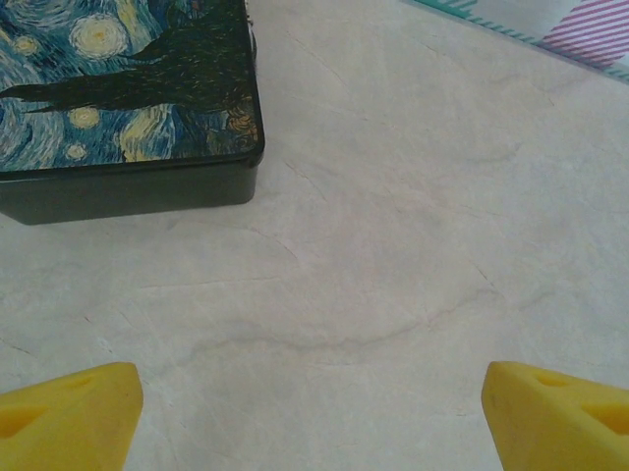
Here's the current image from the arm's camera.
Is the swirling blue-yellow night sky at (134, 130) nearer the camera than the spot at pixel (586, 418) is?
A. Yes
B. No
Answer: B. No
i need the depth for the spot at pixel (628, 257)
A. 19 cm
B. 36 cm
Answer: B. 36 cm
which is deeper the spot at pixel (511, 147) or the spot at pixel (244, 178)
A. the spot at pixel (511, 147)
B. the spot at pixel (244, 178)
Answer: A. the spot at pixel (511, 147)
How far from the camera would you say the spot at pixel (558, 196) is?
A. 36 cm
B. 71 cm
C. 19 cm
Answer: A. 36 cm
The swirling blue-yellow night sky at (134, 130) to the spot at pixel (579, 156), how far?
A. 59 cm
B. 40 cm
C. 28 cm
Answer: B. 40 cm
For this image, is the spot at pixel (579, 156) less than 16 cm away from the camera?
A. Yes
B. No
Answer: B. No
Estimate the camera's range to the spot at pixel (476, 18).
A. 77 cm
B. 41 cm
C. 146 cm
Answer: B. 41 cm
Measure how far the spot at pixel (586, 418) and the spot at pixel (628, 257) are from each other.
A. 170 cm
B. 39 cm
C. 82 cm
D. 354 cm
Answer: B. 39 cm
